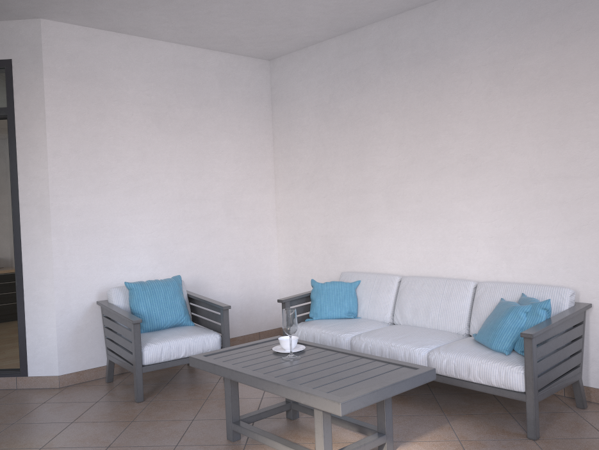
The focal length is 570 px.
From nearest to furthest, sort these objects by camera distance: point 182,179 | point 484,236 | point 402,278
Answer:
point 484,236 → point 402,278 → point 182,179

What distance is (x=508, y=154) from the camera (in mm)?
4029

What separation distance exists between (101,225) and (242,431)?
2.32 m

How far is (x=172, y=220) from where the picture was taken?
516 centimetres

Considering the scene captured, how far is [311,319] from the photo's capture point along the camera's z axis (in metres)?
4.71

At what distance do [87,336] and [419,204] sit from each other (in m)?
2.91

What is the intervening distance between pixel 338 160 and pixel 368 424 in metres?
2.69

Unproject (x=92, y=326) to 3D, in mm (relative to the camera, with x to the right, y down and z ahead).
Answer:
(-1699, 833, 4657)

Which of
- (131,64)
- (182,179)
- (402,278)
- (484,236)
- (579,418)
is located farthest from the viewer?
(182,179)

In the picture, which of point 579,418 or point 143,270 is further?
point 143,270

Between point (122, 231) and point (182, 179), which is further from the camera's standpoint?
point (182, 179)

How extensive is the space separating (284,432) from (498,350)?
1373mm

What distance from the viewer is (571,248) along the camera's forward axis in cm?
374

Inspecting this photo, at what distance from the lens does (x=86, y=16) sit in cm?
441

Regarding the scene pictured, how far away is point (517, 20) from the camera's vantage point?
393 cm

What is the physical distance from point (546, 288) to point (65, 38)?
4.05 meters

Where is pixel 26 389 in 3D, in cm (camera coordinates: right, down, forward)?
(-216, 130, 449)

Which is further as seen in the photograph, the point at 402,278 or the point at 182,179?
the point at 182,179

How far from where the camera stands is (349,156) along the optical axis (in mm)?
5158

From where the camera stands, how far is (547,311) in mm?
3365

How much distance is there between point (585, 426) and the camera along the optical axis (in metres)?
3.30

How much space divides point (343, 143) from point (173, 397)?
2623 millimetres

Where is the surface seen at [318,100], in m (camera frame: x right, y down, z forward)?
(0.18, -1.19, 5.42)
